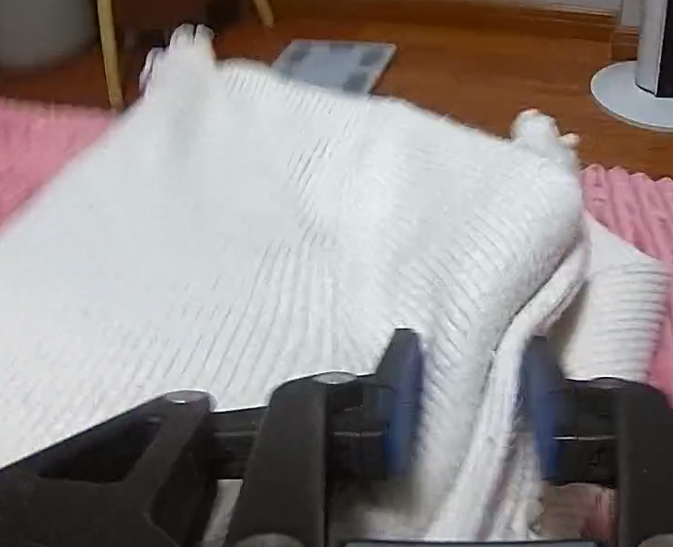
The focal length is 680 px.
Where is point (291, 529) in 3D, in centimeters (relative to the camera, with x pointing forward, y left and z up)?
(6.6, 0.5, -2.6)

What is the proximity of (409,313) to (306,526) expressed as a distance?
8.2cm

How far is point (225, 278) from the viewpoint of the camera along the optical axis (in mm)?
169

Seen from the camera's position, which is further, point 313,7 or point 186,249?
point 313,7

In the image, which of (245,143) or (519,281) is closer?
(519,281)

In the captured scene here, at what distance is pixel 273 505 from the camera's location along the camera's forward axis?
0.229 feet

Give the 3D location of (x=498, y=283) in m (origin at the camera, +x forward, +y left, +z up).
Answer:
(0.139, -0.033, -0.002)

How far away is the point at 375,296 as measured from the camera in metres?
0.154

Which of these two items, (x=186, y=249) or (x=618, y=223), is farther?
(x=618, y=223)

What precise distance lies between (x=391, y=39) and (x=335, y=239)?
4.804ft

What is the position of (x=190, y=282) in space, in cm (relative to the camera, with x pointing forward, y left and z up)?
(16.9, 3.7, -0.3)

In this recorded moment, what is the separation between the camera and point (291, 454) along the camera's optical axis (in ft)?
0.256

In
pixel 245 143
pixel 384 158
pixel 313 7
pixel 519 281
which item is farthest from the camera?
pixel 313 7

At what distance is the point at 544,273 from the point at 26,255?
0.144m

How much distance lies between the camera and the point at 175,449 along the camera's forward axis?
0.078 meters

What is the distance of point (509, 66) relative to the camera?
137.8 cm

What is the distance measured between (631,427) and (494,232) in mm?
75

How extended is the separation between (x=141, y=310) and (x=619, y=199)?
0.197 m

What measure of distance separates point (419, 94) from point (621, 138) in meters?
0.415

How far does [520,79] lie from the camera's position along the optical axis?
52.29 inches

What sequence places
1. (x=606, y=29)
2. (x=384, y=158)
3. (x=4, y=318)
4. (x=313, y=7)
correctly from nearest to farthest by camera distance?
(x=4, y=318) < (x=384, y=158) < (x=606, y=29) < (x=313, y=7)

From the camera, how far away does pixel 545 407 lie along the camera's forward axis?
3.91 inches

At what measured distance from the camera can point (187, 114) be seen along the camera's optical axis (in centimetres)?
24.0
